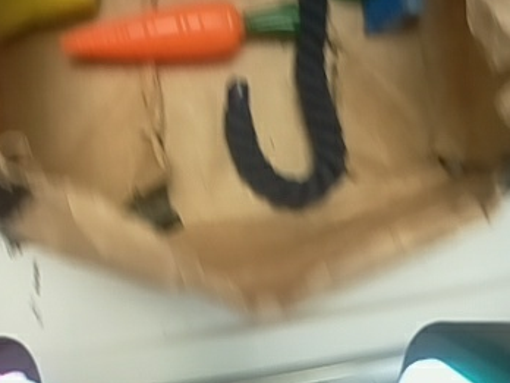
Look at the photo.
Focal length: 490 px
the carrot at <154, 33> measured width (cm): 3
the carrot at <154, 33> depth estimate (cm): 25
the carrot at <154, 33> tip-to-tip length (cm): 9
